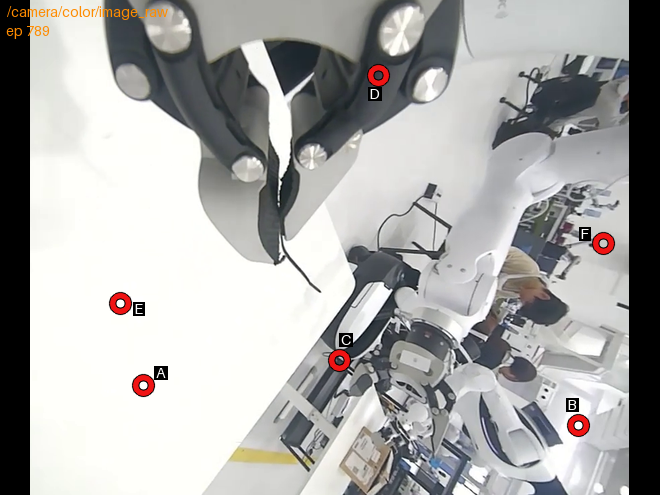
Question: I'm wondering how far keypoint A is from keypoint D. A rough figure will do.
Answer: About 41 centimeters

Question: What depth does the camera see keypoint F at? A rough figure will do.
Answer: About 471 centimeters

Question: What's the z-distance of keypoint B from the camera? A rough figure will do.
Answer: About 493 centimeters

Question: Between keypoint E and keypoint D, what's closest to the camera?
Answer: Keypoint D

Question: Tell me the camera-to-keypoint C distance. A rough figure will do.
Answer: About 244 centimeters

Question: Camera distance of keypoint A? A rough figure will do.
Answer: About 34 centimeters

